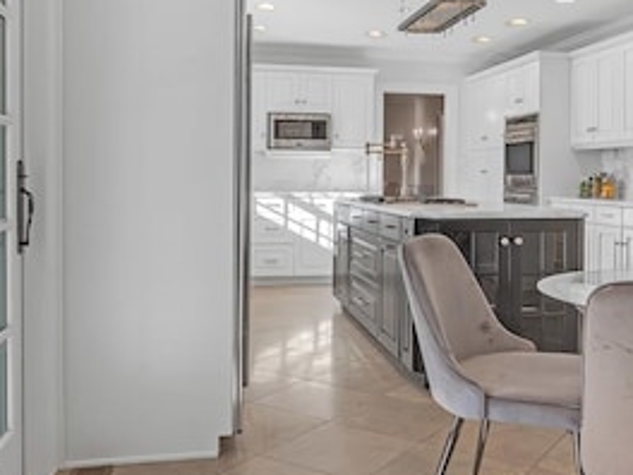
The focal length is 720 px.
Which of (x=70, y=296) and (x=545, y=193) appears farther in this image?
(x=545, y=193)

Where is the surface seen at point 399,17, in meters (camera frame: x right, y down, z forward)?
(0.71, -1.86, 5.93)

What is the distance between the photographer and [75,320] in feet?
9.05

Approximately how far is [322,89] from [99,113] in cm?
484

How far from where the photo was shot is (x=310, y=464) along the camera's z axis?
2808 millimetres

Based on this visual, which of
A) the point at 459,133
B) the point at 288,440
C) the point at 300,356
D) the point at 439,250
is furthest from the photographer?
the point at 459,133

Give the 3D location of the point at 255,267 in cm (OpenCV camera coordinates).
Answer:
(-58, 27, 721)

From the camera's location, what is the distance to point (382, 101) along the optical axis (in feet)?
25.2

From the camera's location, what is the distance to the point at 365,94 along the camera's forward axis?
742cm

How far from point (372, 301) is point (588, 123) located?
9.45ft

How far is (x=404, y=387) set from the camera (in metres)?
3.76

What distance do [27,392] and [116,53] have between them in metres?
1.24

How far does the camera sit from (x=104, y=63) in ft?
8.78

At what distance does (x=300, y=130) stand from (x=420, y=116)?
1635 millimetres

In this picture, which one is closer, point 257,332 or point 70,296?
point 70,296

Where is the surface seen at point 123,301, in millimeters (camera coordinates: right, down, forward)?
(-709, 227, 2785)

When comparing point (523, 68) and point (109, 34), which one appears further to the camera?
point (523, 68)

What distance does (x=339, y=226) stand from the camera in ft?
18.9

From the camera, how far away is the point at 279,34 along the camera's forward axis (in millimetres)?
6743

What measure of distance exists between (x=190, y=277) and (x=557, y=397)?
1.44 m

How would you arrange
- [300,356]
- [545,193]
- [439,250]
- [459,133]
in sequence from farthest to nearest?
1. [459,133]
2. [545,193]
3. [300,356]
4. [439,250]

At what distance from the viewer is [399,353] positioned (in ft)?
13.1

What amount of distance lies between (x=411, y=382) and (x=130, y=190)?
6.08 feet
